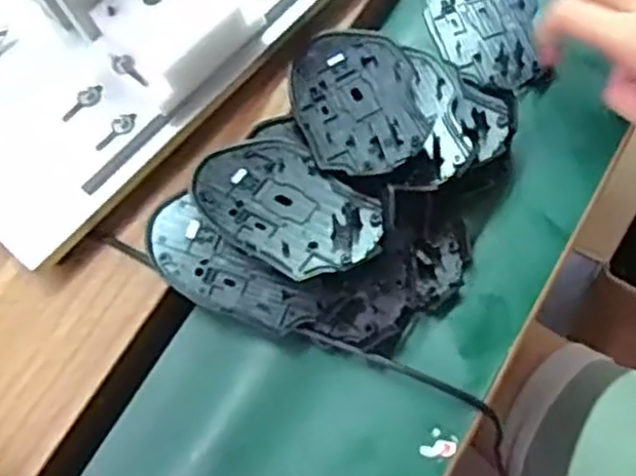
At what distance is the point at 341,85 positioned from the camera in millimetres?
459

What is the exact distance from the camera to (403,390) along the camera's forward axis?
0.421m

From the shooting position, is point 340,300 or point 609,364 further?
point 609,364

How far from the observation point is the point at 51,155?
444 mm

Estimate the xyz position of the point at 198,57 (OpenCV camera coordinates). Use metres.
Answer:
(-0.064, -0.100, 0.431)

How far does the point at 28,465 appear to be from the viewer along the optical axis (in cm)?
41.2

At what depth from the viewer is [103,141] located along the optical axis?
43.8 cm

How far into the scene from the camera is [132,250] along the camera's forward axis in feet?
1.468

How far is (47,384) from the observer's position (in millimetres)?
428

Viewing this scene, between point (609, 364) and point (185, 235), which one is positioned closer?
point (185, 235)

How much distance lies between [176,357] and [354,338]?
0.342 feet

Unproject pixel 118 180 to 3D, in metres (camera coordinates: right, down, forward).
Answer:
(-0.110, -0.032, 0.441)

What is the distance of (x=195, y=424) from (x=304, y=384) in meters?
0.065

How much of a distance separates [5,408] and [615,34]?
0.382 metres

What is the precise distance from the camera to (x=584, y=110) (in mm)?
471

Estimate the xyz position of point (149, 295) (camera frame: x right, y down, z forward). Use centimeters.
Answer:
(-9.4, 3.3, 44.2)

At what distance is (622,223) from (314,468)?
1.668ft

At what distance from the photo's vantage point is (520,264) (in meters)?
0.439

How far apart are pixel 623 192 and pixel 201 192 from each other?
1.709 ft

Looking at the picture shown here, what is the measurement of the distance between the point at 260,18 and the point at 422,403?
0.794ft
